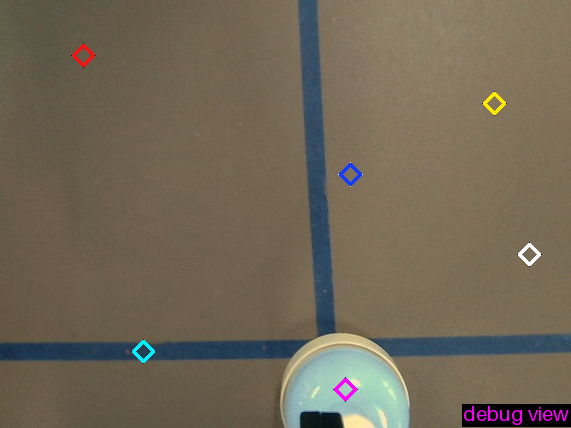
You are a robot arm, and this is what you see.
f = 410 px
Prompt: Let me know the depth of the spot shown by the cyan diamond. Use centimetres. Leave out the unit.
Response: 22.3

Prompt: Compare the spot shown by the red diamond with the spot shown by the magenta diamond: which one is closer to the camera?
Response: spot shown by the magenta diamond

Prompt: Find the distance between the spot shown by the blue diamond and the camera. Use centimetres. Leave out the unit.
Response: 21.8

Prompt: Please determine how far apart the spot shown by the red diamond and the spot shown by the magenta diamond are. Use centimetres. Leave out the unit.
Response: 21.8

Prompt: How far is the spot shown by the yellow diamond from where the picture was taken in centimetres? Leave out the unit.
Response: 21.4

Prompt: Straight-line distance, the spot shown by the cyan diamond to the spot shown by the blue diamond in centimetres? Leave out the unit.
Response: 14.7

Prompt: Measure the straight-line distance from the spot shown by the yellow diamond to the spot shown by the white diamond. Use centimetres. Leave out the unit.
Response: 8.1

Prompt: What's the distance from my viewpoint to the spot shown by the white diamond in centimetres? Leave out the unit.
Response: 21.4

